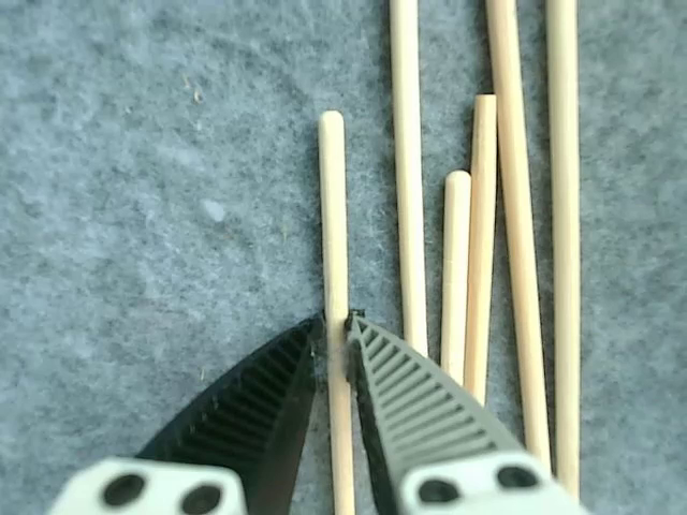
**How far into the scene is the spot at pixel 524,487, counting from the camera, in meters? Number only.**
0.073

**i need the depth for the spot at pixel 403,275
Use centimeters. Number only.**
11.6

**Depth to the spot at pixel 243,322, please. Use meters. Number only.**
0.118

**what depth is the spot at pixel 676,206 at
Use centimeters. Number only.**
11.6

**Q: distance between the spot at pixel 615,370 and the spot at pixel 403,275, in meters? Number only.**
0.064

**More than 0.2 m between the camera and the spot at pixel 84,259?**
no

